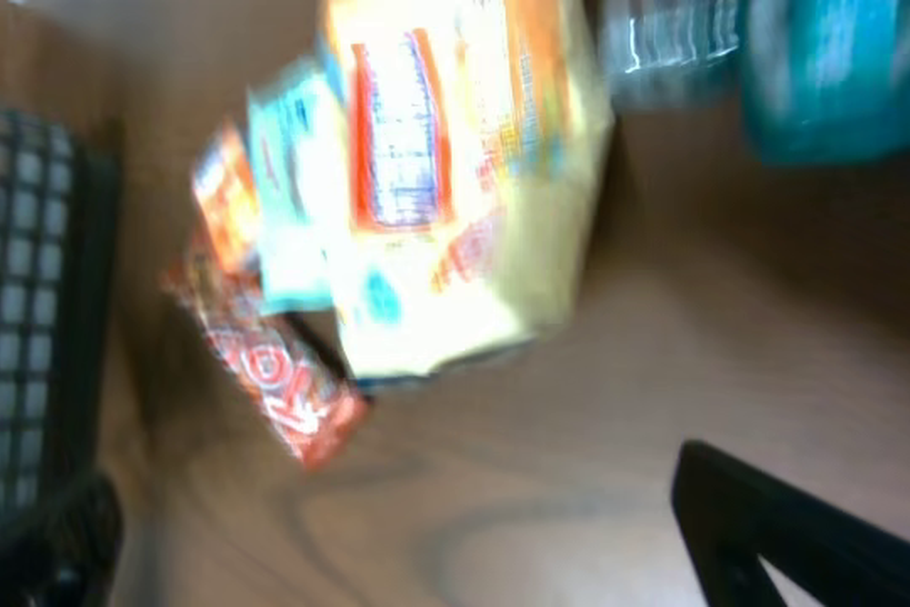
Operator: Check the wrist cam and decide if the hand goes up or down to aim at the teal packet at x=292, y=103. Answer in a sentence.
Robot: To face the teal packet at x=292, y=103 head-on, the arm should shift in its camera frame up.
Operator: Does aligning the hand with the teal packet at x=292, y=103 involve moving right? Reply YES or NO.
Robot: NO
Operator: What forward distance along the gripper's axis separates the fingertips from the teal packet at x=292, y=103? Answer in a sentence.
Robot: In the gripper's forward direction, the gap from the tips to the teal packet at x=292, y=103 measures 9.0 inches.
